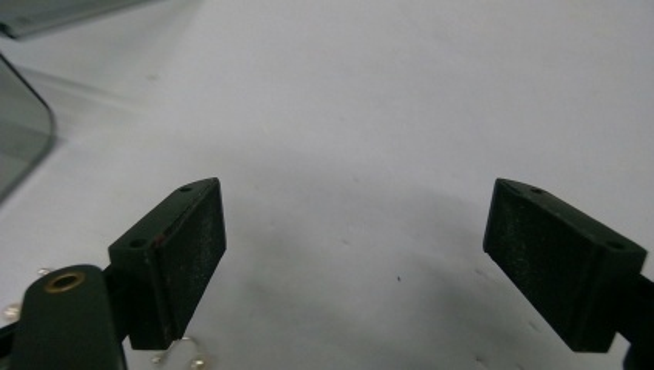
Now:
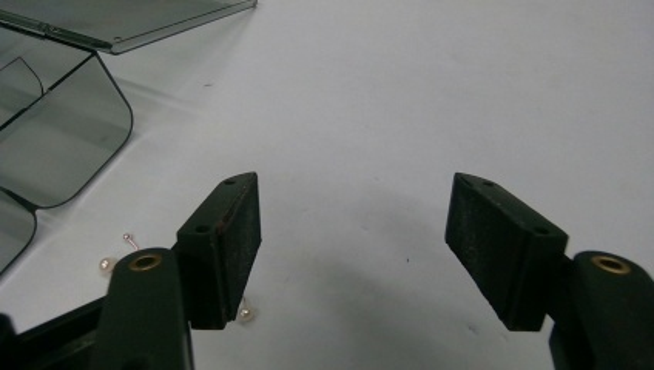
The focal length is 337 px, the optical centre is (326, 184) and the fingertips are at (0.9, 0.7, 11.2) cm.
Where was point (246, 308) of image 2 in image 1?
[199, 358]
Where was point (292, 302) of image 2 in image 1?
[258, 343]
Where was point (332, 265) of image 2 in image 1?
[307, 292]
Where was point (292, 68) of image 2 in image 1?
[254, 55]
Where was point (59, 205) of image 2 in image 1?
out of view
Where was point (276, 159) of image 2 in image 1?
[236, 163]
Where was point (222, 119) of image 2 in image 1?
[170, 117]
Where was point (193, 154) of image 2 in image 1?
[134, 162]
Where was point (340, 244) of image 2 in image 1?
[316, 264]
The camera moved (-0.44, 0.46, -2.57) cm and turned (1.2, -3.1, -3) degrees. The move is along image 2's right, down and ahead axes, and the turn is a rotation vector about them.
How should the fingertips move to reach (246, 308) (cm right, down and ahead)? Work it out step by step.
Match in image 1: (199, 358)
Lens distortion: small
With the camera's turn undone = (199, 358) rotated by (-1.2, 3.1, 3) degrees = (209, 357)
Parallax in y = 357 - 308 = 49 px
Pixels from centre = 357 - 184 = 173 px
Depth = (focal length * move down - pixels from centre * move ahead) / parallax = (337 * 0.46 - 173 * (-2.57)) / 49 = (155.02 - (-444.61)) / 49 = 599.63 / 49 = 12.2 cm
Right of the camera = (x - centre x) * depth / focal length = (246 - 326) * 12.2 / 337 = -2.9 cm
Down from the camera = (y - centre y) * depth / focal length = (308 - 184) * 12.2 / 337 = 4.5 cm
Offset = (right, down, depth) - fingertips = (-2.9, 4.5, 12.2) - (0.9, 0.7, 11.2) = (-3.8, 3.8, 1.0) cm
Would closing now pinch that exact spot? no
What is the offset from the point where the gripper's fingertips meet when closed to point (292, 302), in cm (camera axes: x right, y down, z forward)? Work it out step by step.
Match in image 1: (258, 343)
Lens distortion: small
With the camera's turn undone = (258, 343) rotated by (-1.2, 3.1, 3) degrees = (268, 347)
Parallax in y = 347 - 302 = 45 px
Pixels from centre = 347 - 184 = 163 px
Depth = (focal length * move down - pixels from centre * move ahead) / parallax = (337 * 0.46 - 163 * (-2.57)) / 45 = (155.02 - (-418.91)) / 45 = 573.93 / 45 = 12.8 cm
Right of the camera = (x - centre x) * depth / focal length = (292 - 326) * 12.8 / 337 = -1.3 cm
Down from the camera = (y - centre y) * depth / focal length = (302 - 184) * 12.8 / 337 = 4.5 cm
Offset = (right, down, depth) - fingertips = (-1.3, 4.5, 12.8) - (0.9, 0.7, 11.2) = (-2.2, 3.8, 1.6) cm
Would closing now pinch that exact spot? no
